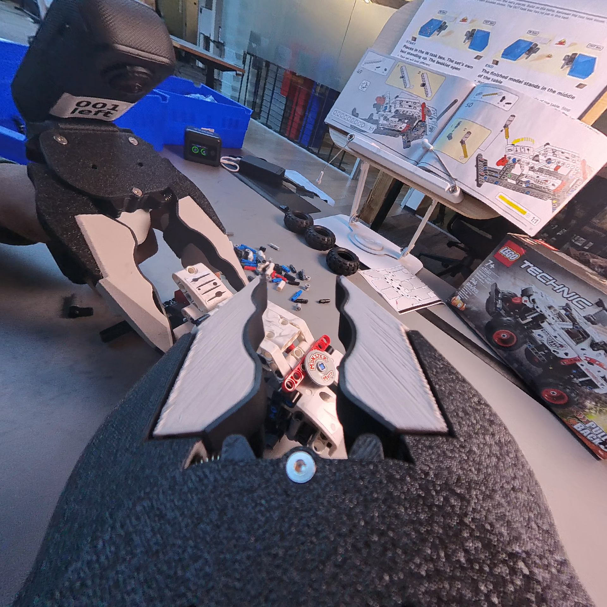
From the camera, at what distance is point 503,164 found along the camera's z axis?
1.095ft

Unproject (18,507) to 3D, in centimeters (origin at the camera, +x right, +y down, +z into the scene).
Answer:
(-15.0, 10.8, 13.4)

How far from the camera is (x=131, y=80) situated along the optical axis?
0.434 ft

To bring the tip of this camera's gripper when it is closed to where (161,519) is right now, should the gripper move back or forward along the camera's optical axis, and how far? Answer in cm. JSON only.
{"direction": "back", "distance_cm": 10.8}

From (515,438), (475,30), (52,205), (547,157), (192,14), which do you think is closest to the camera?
(52,205)

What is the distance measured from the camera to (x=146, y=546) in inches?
1.64

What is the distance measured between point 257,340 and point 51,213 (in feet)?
0.46

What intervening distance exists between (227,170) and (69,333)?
20.14 inches

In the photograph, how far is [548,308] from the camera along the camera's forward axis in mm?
330

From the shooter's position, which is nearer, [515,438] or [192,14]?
[515,438]

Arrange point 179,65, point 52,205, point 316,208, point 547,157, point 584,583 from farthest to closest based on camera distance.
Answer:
point 179,65
point 316,208
point 547,157
point 584,583
point 52,205

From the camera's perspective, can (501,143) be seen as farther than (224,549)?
Yes

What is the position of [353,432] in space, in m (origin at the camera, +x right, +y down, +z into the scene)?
(0.015, 0.038, 0.075)

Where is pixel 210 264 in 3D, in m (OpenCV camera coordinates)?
(-0.083, -0.035, 0.227)

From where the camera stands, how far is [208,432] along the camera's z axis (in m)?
0.06

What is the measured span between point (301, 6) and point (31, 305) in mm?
5629

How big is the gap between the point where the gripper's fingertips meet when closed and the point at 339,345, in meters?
0.16

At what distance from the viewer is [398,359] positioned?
0.08 meters

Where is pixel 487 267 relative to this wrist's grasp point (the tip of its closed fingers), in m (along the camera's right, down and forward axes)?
(0.286, -0.042, 0.244)

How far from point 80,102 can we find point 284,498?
21.3 centimetres

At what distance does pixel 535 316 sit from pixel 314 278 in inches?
11.93

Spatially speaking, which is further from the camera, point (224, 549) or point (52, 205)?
point (52, 205)

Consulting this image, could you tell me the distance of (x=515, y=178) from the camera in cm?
33.1

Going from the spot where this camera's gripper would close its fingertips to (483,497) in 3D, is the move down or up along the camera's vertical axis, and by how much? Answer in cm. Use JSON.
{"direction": "down", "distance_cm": 5.3}

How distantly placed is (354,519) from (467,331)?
44.4 centimetres

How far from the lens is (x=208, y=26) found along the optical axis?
477.8 cm

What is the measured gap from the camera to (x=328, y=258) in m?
0.41
